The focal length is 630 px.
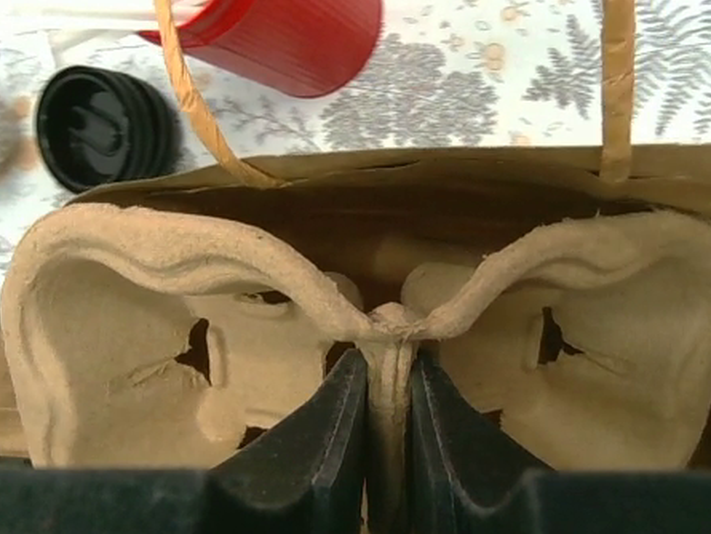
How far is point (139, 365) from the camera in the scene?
18.3cm

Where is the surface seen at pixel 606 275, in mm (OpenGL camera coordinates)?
(61, -2, -149)

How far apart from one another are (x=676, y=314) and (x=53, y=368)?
0.167m

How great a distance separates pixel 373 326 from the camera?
4.78 inches

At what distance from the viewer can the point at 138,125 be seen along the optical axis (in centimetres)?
44.4

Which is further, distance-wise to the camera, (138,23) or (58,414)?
(138,23)

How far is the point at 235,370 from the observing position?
191 millimetres

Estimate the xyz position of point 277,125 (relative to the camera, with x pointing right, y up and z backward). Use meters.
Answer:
(-0.055, 0.100, -0.454)

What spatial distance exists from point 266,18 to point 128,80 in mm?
176

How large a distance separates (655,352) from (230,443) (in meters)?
0.129

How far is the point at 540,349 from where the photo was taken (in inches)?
7.25

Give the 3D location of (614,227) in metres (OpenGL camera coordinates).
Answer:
(0.061, 0.009, -0.145)

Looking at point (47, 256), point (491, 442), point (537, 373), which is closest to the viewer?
point (491, 442)

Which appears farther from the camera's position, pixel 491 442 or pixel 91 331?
pixel 91 331

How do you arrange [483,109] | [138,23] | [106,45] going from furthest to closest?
[106,45] → [483,109] → [138,23]

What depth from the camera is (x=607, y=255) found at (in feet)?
0.473

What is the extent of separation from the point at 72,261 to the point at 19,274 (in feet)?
0.044

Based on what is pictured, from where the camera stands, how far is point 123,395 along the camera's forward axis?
0.592ft

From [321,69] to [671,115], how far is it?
21.0 centimetres

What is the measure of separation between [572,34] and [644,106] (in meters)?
0.061

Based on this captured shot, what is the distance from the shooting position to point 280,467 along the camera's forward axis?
0.081m

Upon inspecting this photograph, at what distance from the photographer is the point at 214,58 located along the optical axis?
0.343m

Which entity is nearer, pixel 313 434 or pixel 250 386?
pixel 313 434
